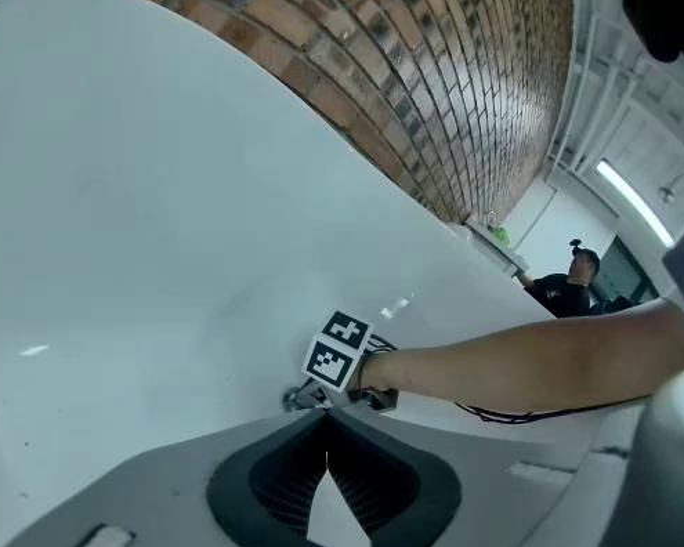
| sensor-to-stopper @ x=303, y=398 distance (mm) | 307 |
| sensor-to-spot at pixel x=224, y=223 distance (mm) | 269 |
| sensor-to-spot at pixel x=198, y=242 distance (mm) | 251 |
| sensor-to-spot at pixel x=228, y=151 distance (mm) | 224 |
| sensor-to-spot at pixel x=391, y=299 distance (mm) | 463 |
| sensor-to-spot at pixel x=358, y=116 distance (mm) | 379 |
